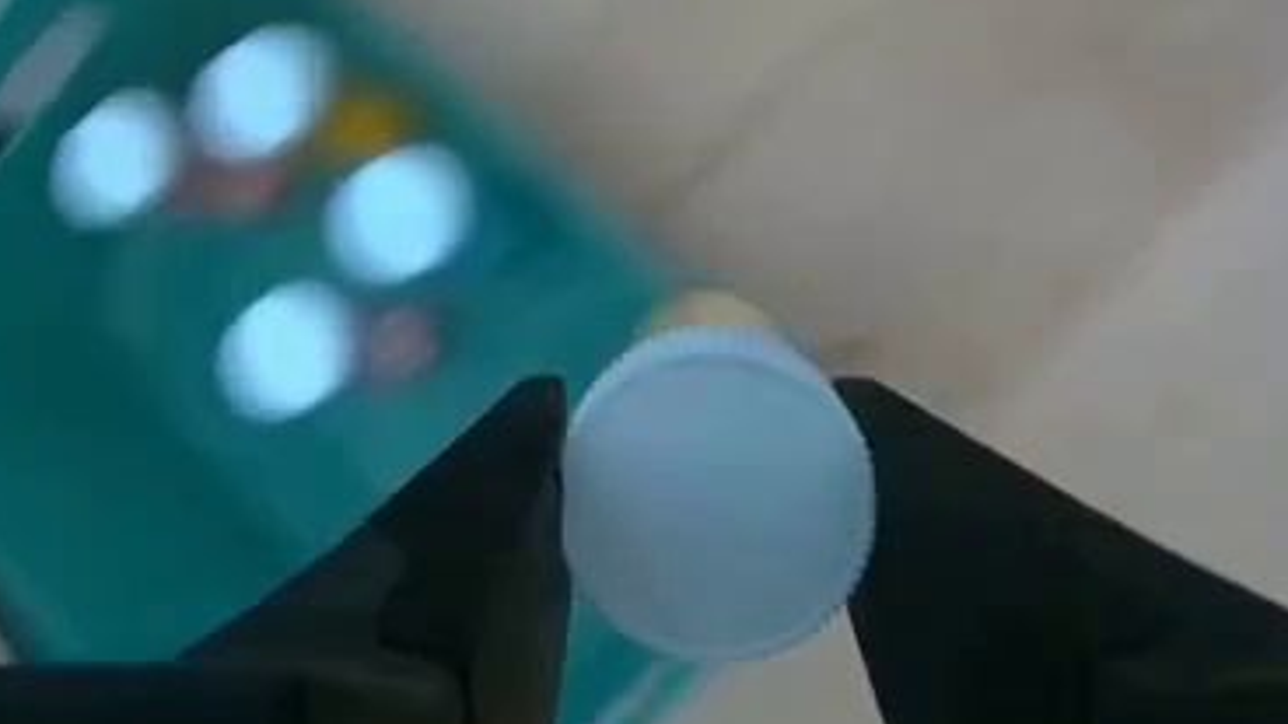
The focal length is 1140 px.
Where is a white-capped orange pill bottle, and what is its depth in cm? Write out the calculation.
Location: (715, 498)
Endpoints: (719, 327), (719, 659)
Span in the image = 659 - 327 = 332 px
Real span ≈ 2.7 cm
Distance from the camera = focal length · real span / span in the image = 1140 · 2.7 / 332 = 9.3 cm
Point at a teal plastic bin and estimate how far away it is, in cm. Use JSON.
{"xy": [1, 470], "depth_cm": 26.1}
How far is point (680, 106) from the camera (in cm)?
28.8
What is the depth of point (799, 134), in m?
0.280
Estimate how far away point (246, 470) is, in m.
0.307
